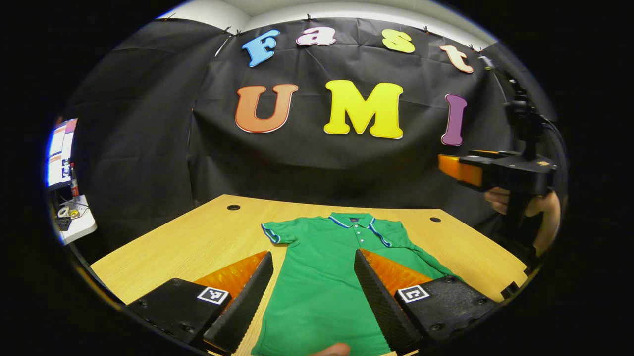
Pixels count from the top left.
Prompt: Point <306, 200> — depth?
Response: Roughly 74.2cm

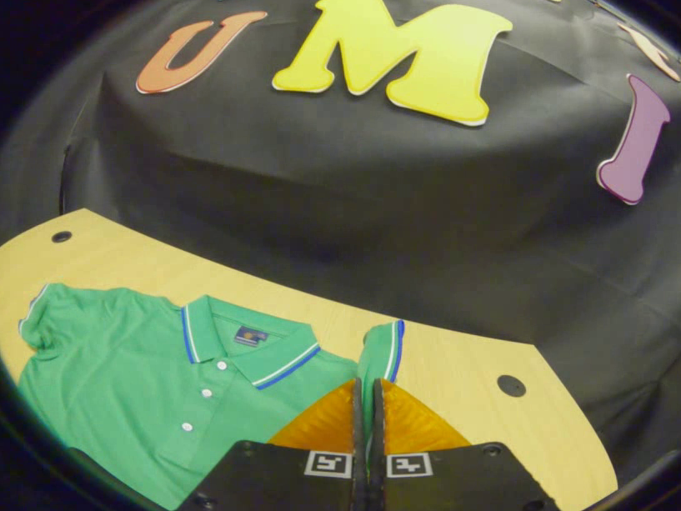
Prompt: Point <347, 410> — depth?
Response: Roughly 10.2cm

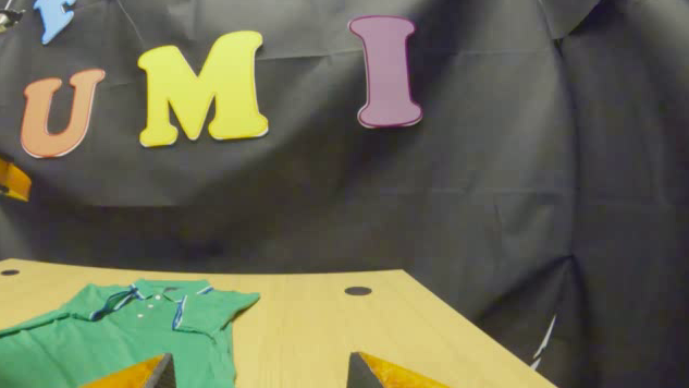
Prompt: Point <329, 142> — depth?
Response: Roughly 78.0cm

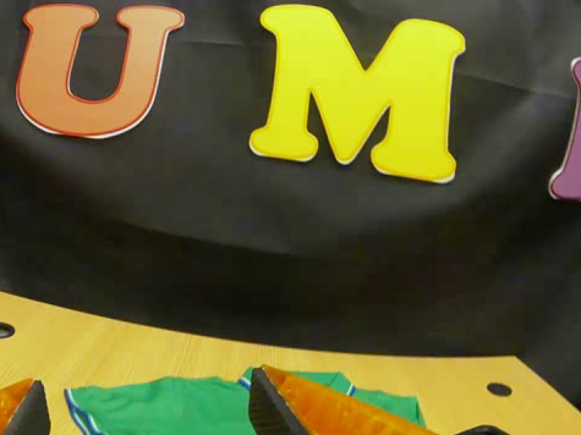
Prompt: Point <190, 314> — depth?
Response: Roughly 67.5cm

